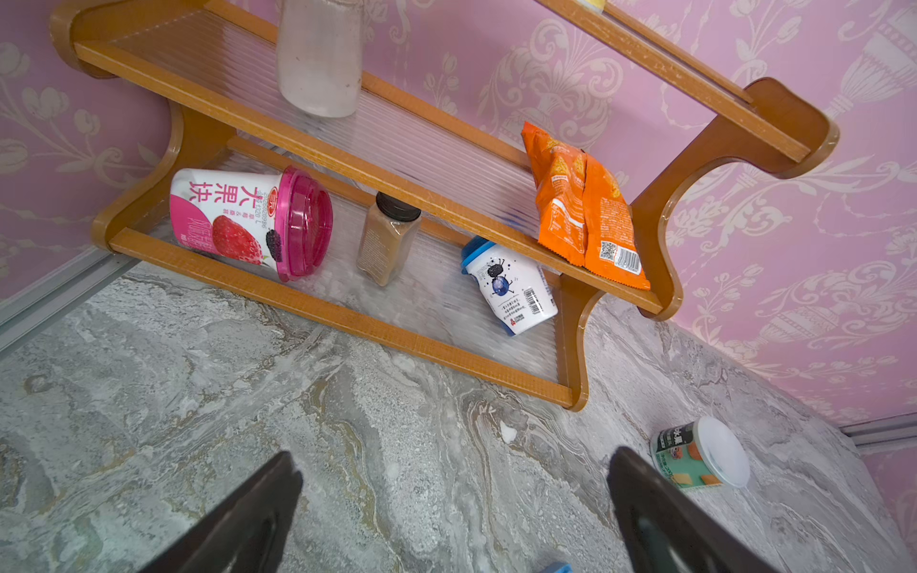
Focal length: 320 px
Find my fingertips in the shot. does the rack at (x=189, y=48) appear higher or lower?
Higher

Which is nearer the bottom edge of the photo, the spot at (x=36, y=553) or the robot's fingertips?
The spot at (x=36, y=553)

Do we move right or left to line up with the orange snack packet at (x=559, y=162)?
Right

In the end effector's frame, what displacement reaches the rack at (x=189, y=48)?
Left by 8.2 in; up by 5.0 in; forward by 9.4 in

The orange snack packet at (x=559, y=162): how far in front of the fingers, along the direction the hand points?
9.2 in

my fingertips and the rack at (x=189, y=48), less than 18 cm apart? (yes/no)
No

